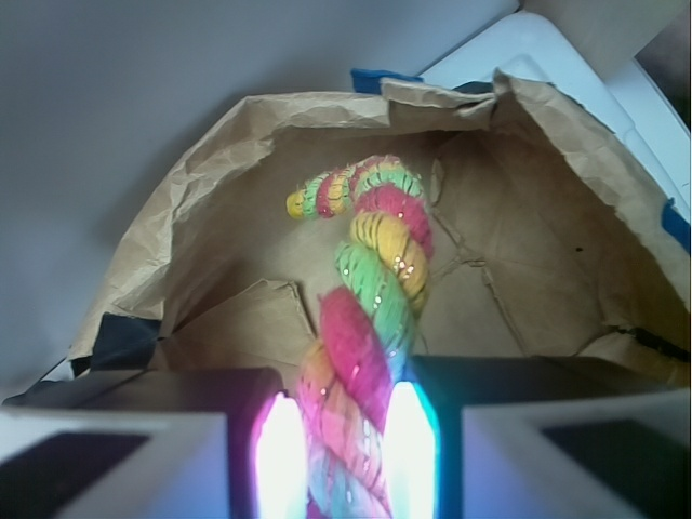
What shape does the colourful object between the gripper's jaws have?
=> It is a thick twisted spiral that bends over and tapers to a narrow tip.
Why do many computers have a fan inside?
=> The fan moves air through the computer to keep its parts from overheating.
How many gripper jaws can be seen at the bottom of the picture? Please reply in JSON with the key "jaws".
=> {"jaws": 2}
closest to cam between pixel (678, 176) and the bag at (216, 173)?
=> the bag at (216, 173)
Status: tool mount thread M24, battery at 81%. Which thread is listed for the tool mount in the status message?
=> M24
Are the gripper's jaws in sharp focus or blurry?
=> Blurry
